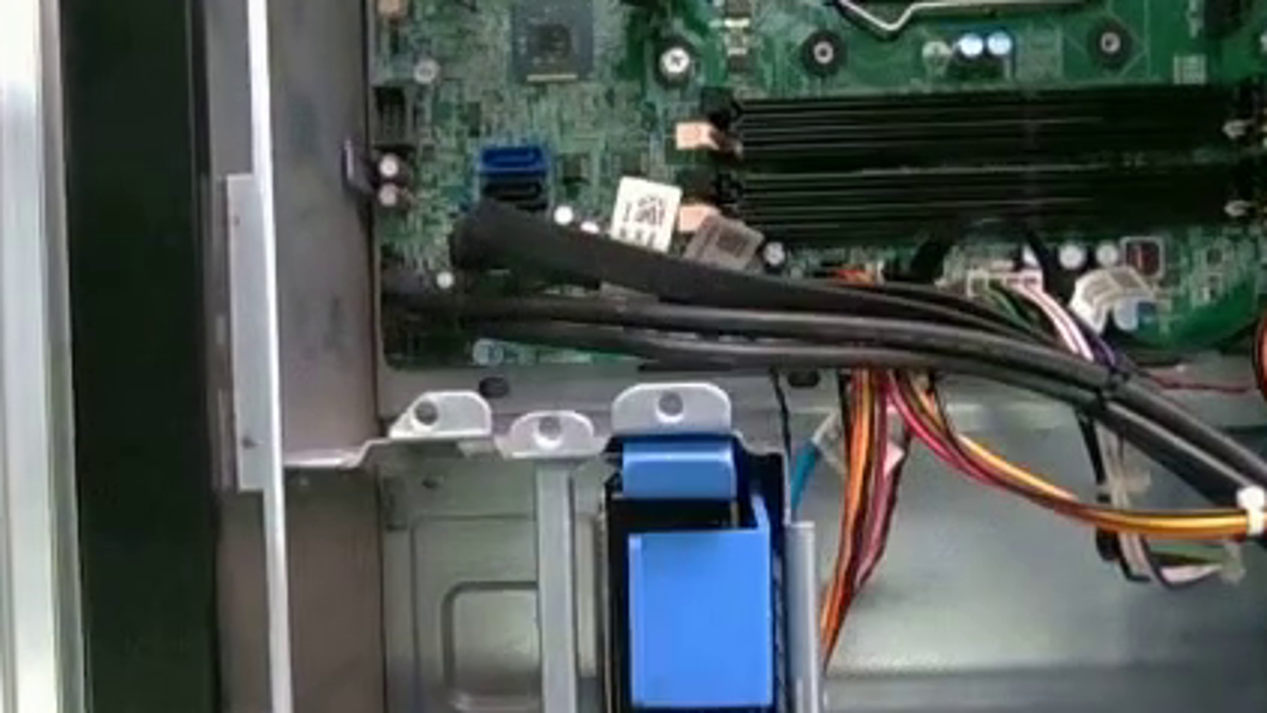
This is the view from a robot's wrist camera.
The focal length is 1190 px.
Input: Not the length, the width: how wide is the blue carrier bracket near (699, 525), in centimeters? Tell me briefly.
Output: The real-world width of the blue carrier bracket near (699, 525) is close to 2.2 centimeters.
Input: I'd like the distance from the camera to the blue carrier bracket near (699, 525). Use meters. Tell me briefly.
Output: The blue carrier bracket near (699, 525) is at a depth of 0.178 meters.
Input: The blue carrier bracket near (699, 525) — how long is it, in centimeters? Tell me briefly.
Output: Tip to tip, the blue carrier bracket near (699, 525) measures about 4.0 centimeters.
